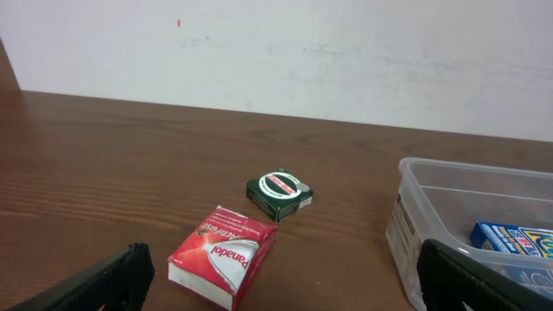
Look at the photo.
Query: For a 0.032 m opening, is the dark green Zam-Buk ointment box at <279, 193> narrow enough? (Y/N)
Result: N.
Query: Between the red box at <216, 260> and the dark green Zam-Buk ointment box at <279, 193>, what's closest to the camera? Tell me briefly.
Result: Closer: the red box
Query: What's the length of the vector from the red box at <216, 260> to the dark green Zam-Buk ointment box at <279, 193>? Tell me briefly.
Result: Around 0.124 m.
